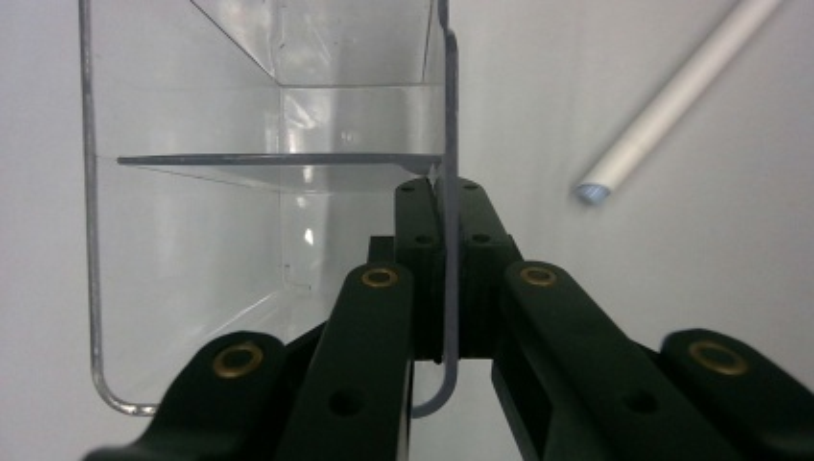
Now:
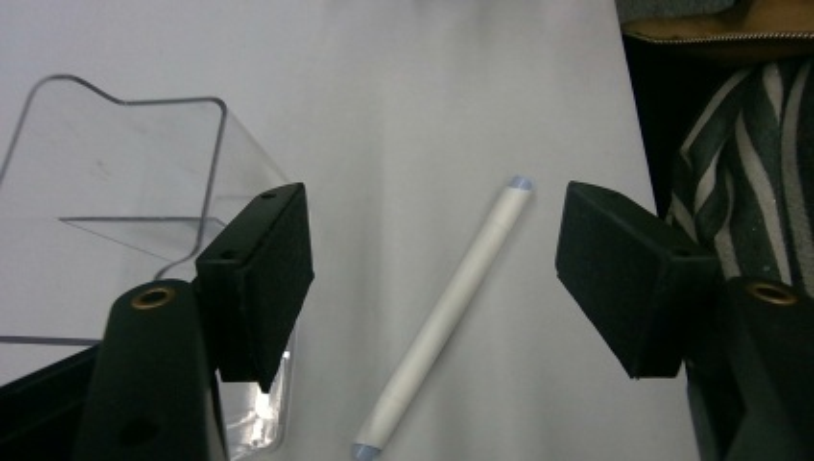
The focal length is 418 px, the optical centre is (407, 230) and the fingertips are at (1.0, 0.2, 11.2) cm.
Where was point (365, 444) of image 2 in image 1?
[601, 184]
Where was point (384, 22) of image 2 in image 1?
out of view
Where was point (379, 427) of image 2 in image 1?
[617, 170]
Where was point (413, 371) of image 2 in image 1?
[662, 122]
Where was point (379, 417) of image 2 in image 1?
[620, 162]
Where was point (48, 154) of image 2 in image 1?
out of view
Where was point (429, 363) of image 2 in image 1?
[674, 120]
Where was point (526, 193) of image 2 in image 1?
out of view
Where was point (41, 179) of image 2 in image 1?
out of view
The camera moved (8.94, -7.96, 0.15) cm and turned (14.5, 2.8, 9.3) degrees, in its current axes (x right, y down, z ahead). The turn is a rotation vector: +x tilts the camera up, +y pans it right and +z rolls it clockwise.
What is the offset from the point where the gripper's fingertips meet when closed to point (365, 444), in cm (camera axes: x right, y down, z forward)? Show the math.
Match in image 1: (601, 184)
Lens distortion: small
Corrected for the turn = (601, 184) rotated by (-14.5, -2.8, -9.3) degrees = (575, 261)
Shift in x = 575 - 365 = 210 px
Pixels from centre = 575 - 407 = 168 px
Depth = (focal length × move right - pixels from centre × move ahead) / shift = (418 × 8.94 - 168 × 0.15) / 210 = (3736.92 - 25.2) / 210 = 3711.72 / 210 = 17.7 cm
Right of the camera = (x - centre x) × depth / focal length = (365 - 407) × 17.7 / 418 = -1.8 cm
Down from the camera = (y - centre y) × depth / focal length = (444 - 230) × 17.7 / 418 = 9.1 cm
Offset = (right, down, depth) - fingertips = (-1.8, 9.1, 17.7) - (1.0, 0.2, 11.2) = (-2.8, 8.9, 6.5) cm
Between the fingers? no
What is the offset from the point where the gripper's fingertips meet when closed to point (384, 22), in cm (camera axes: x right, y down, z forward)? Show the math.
Match in image 1: out of view, so can't triangulate
Depth by eye ≈ 25.7 cm
Right of the camera = (x - centre x) × depth / focal length = (384 - 407) × 25.7 / 418 = -1.4 cm
Down from the camera = (y - centre y) × depth / focal length = (22 - 230) × 25.7 / 418 = -12.8 cm
Offset = (right, down, depth) - fingertips = (-1.4, -12.8, 25.7) - (1.0, 0.2, 11.2) = (-2.4, -13.0, 14.5) cm
Between the fingers? no
